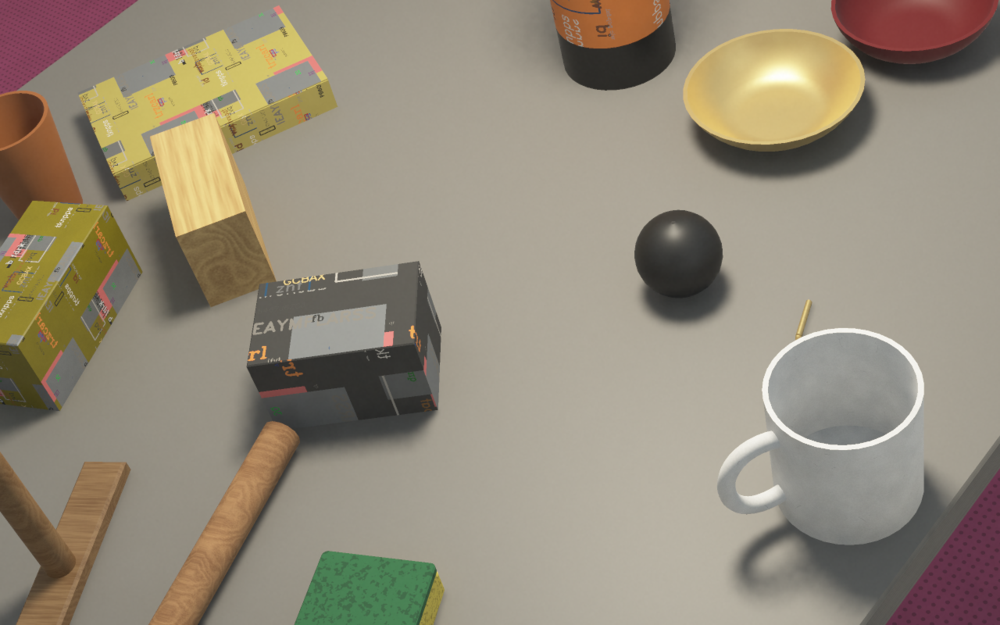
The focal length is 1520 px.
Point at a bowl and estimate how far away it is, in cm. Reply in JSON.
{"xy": [773, 89], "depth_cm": 110.7}
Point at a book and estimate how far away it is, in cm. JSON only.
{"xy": [201, 80], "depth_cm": 121.8}
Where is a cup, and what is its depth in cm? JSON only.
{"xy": [32, 155], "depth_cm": 111.4}
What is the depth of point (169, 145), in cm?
109.7
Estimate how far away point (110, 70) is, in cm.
130.6
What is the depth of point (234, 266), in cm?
105.8
